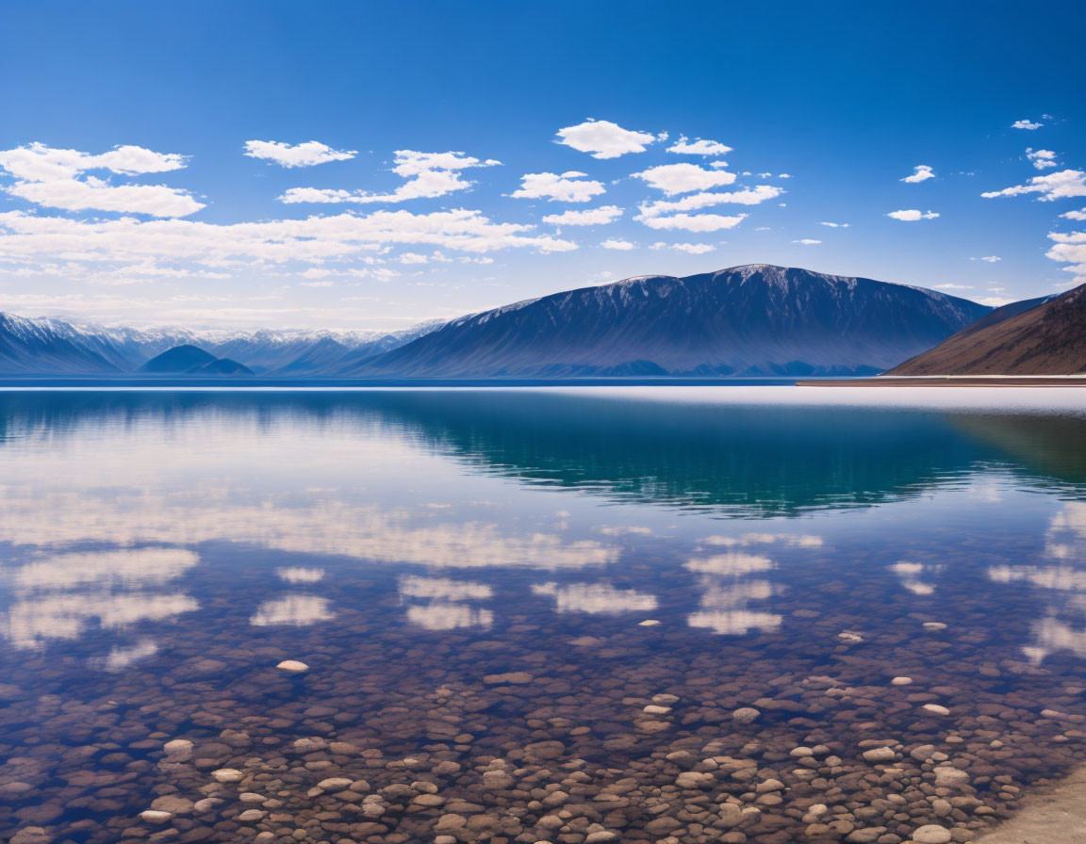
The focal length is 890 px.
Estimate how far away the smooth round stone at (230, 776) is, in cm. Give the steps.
Edge pixels: (211, 775), (244, 775)
Real size ~ 35.9 cm
Size in pixels = 244 - 211 = 33 px
Depth = focal length * real size / size in pixels = 890 * 35.9 / 33 = 968.2 cm
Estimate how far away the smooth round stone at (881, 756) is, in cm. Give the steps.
Edge pixels: (862, 756), (896, 753)
Real size ~ 38.7 cm
Size in pixels = sqrt((896 - 862)**2 + (756 - 753)**2) = 34 px
Depth = focal length * real size / size in pixels = 890 * 38.7 / 34 = 1013.0 cm
